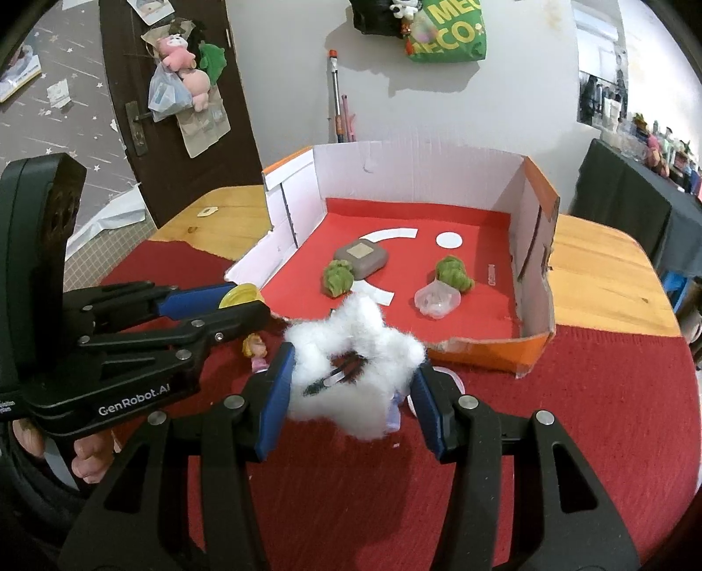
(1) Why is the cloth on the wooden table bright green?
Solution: The cloth on the table is actually dark red, not green.
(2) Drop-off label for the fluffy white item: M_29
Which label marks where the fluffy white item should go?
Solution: M_29
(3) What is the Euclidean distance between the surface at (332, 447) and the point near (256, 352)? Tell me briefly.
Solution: ~10.1 centimeters
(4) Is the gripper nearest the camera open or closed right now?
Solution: It is partly open, with its two blue-tipped jaws on either side of a fluffy white item.
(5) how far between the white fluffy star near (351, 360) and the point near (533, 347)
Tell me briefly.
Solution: About 12.2 centimeters apart.
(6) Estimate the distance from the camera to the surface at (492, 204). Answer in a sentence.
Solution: That's 28.9 centimeters.
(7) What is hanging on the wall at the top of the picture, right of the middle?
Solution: It is a green bag with yellow lettering, hanging beside a black one.
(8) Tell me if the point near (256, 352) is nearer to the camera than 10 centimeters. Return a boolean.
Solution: False
